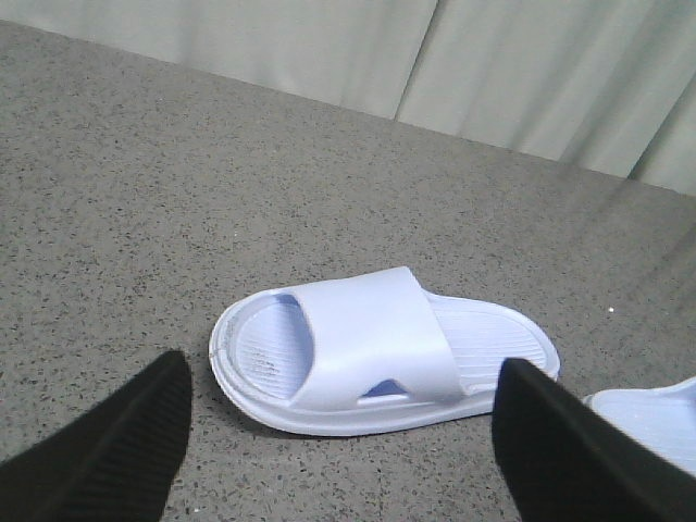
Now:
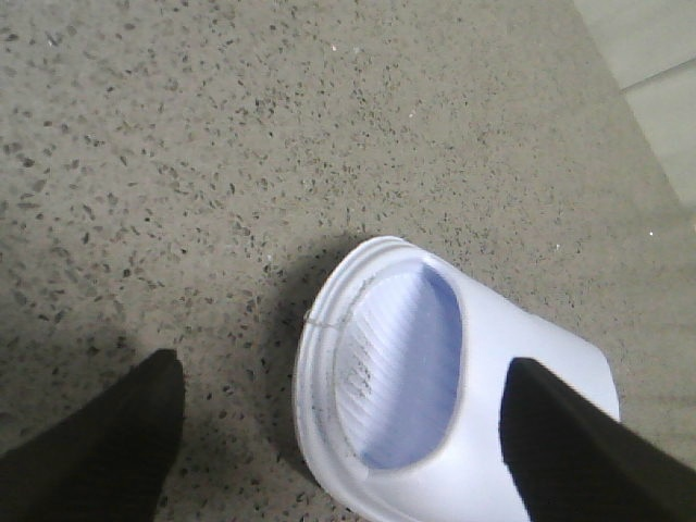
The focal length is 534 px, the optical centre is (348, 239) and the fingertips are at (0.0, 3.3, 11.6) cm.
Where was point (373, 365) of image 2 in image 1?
[272, 359]
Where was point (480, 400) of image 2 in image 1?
[325, 335]
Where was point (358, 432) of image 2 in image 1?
[279, 391]
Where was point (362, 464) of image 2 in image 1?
[285, 400]
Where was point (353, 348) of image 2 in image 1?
[250, 356]
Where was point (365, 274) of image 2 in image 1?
[228, 319]
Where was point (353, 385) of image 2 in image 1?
[261, 372]
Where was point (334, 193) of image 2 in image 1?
[208, 300]
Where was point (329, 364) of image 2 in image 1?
[228, 364]
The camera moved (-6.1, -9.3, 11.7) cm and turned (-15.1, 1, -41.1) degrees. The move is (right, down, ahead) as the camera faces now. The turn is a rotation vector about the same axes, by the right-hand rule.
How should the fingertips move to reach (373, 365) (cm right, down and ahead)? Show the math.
Same point in image 1: (272, 359)
Lens distortion: small
With the camera's turn undone = (272, 359) rotated by (15.1, -1, 41.1) degrees = (252, 146)
Shift in y = 146 - 365 = -219 px
Pixels from centre = 146 - 239 = -93 px
Depth = (focal length × move down - pixels from centre × move ahead) / shift = (534 × (-9.3) - (-93) × 11.7) / (-219) = (-4966.2 - (-1088.1)) / (-219) = -3878.1 / (-219) = 17.7 cm
Right of the camera = (x - centre x) × depth / focal length = (373 - 348) × 17.7 / 534 = 0.8 cm
Down from the camera = (y - centre y) × depth / focal length = (365 - 239) × 17.7 / 534 = 4.2 cm
Offset = (right, down, depth) - fingertips = (0.8, 4.2, 17.7) - (0.0, 3.3, 11.6) = (0.8, 0.9, 6.1) cm
Between the fingers? no
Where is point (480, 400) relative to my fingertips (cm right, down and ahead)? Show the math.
Same point in image 1: (325, 335)
Lens distortion: small
With the camera's turn undone = (325, 335) rotated by (15.1, -1, 41.1) degrees = (308, 163)
Shift in y = 163 - 400 = -237 px
Pixels from centre = 163 - 239 = -76 px
Depth = (focal length × move down - pixels from centre × move ahead) / shift = (534 × (-9.3) - (-76) × 11.7) / (-237) = (-4966.2 - (-889.2)) / (-237) = -4077 / (-237) = 17.2 cm
Right of the camera = (x - centre x) × depth / focal length = (480 - 348) × 17.2 / 534 = 4.3 cm
Down from the camera = (y - centre y) × depth / focal length = (400 - 239) × 17.2 / 534 = 5.2 cm
Offset = (right, down, depth) - fingertips = (4.3, 5.2, 17.2) - (0.0, 3.3, 11.6) = (4.3, 1.9, 5.6) cm
Between the fingers? no
